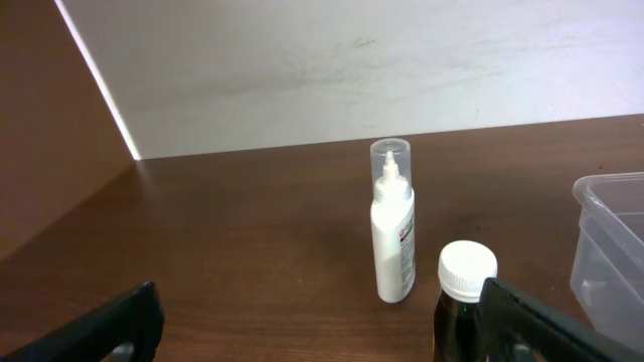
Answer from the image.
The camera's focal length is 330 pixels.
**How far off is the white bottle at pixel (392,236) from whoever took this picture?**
25.1 cm or so.

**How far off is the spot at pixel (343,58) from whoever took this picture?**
57.1 cm or so.

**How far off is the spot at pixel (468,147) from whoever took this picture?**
54.0 cm or so.

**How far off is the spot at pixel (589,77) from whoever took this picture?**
52.6 cm or so.

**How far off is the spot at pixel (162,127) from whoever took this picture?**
70.3 cm or so.

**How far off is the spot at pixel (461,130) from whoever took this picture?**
60.5 cm or so.

